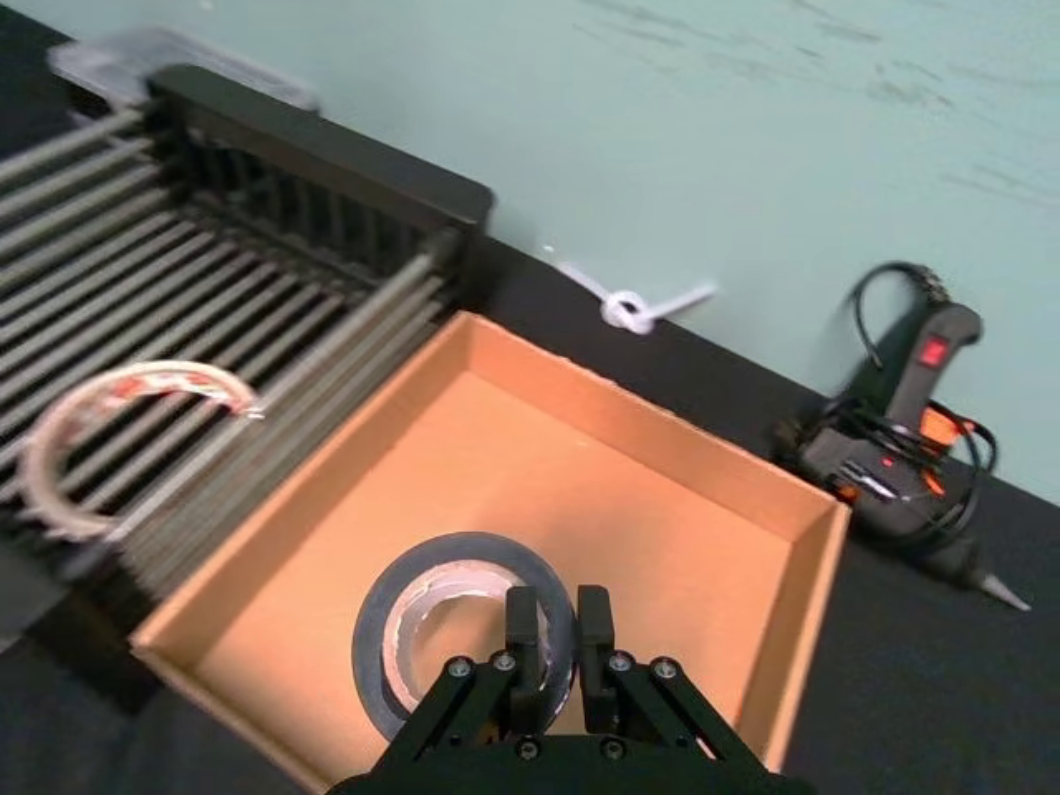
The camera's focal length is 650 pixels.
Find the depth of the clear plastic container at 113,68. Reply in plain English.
The camera is 43.6 cm from the clear plastic container at 113,68.
